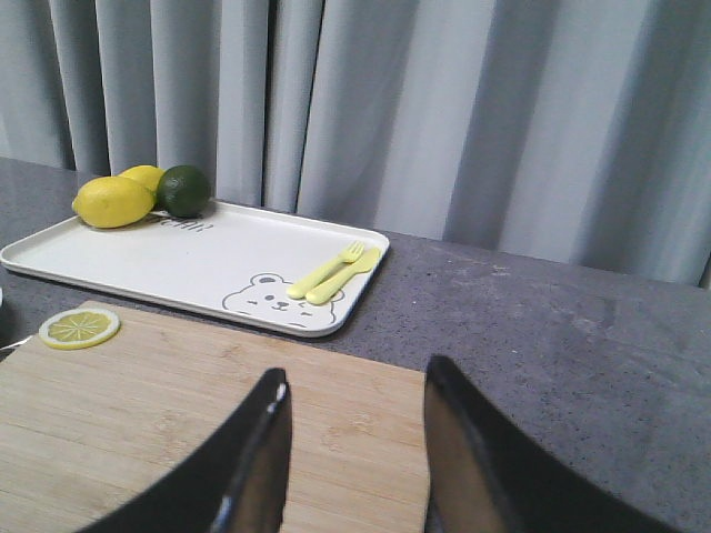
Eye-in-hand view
Query: Which of these two is further from the camera: the point at (51, 298), the point at (264, 409)?
Result: The point at (51, 298).
Query: what depth is the point at (469, 30) at
Result: 66.7 centimeters.
Query: i need the depth for the point at (561, 381)
Result: 48.2 centimeters.
Query: What distance is the point at (291, 257) from the camera at?
Result: 65.3 centimeters.
Query: closest to cam between the point at (78, 86) and the point at (613, 352)?
Result: The point at (613, 352).
